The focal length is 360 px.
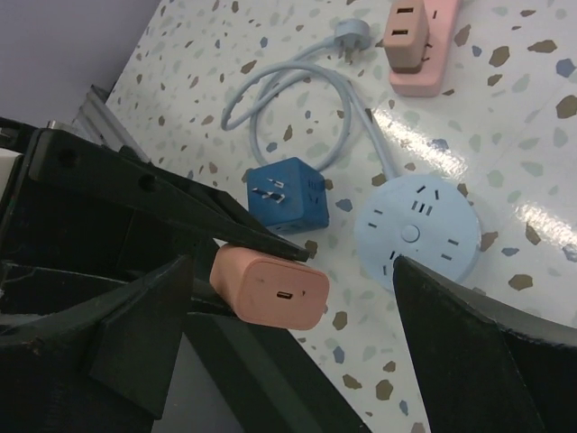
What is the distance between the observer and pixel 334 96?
0.385 meters

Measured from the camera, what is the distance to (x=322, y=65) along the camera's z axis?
0.400m

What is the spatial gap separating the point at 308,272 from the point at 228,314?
0.045 meters

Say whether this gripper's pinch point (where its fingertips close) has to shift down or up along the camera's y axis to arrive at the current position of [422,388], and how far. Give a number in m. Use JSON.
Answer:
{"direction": "down", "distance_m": 0.037}

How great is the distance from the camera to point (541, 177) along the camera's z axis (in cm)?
27.4

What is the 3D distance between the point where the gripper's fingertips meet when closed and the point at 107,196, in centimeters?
8.4

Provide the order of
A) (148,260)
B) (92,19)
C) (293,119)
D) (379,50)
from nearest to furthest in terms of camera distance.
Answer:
1. (148,260)
2. (379,50)
3. (293,119)
4. (92,19)

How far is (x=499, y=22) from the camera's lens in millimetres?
307

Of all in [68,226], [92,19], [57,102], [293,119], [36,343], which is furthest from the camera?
[57,102]

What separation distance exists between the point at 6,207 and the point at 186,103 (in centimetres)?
41.1

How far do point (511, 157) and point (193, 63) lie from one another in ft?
1.454

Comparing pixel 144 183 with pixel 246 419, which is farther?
pixel 246 419

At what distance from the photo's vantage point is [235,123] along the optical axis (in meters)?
0.434

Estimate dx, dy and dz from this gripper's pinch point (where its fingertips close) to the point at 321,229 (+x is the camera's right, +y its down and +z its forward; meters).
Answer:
(0.028, -0.010, 0.218)

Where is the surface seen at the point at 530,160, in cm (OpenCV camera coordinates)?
(18.7, -4.9, 27.9)

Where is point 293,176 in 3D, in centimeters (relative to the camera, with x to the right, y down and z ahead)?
(-0.2, -4.2, 32.5)

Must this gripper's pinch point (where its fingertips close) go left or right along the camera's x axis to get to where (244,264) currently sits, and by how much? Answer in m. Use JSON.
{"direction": "left", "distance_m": 0.019}

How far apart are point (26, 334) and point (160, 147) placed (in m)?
0.506

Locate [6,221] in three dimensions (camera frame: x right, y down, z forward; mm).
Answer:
(-116, 0, 141)

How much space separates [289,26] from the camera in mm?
434

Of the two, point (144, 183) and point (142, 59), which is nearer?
point (144, 183)

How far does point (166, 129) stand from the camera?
20.93 inches

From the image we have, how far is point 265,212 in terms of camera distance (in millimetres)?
335

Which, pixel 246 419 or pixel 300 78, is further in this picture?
pixel 300 78

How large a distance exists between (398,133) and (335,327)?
0.196 m

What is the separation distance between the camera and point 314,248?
0.369 metres

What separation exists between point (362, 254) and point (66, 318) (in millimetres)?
255
